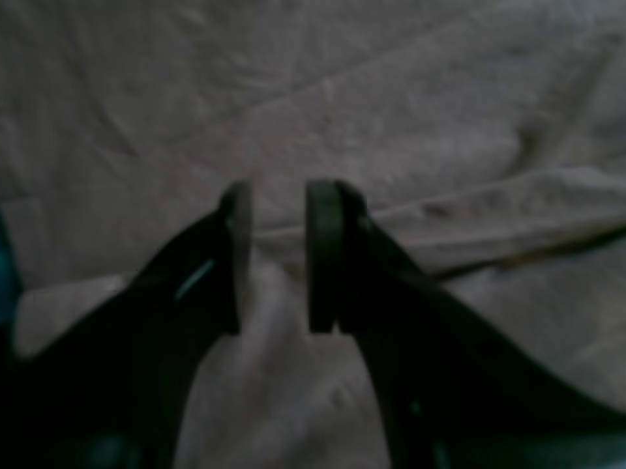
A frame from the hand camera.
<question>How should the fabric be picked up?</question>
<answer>Pinch a raised fold gently between the jaws and lift it slowly so the cloth doesn't snag.</answer>
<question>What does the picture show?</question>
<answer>A dark gripper is held over creased, grey-brown cloth in dim light.</answer>
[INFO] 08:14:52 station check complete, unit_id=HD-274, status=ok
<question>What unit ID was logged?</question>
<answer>The logged unit ID is HD-274.</answer>
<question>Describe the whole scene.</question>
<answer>Wrinkled grey-brown fabric fills most of the dim view, with a few long folds running across it. Two dark gripper jaws reach in from the bottom, with a gap between their tips. A bit of dark teal shows at the left edge.</answer>
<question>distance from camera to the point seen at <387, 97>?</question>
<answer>0.174 m.</answer>
